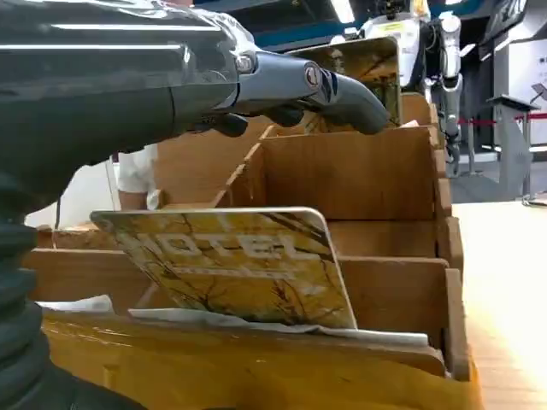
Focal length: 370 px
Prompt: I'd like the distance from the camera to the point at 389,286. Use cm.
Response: 12

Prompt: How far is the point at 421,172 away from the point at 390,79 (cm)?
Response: 5

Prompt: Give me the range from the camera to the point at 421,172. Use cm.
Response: 20

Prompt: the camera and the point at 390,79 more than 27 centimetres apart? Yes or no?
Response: No.

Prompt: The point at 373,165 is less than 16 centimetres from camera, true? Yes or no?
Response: No.

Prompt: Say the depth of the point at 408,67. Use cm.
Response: 192

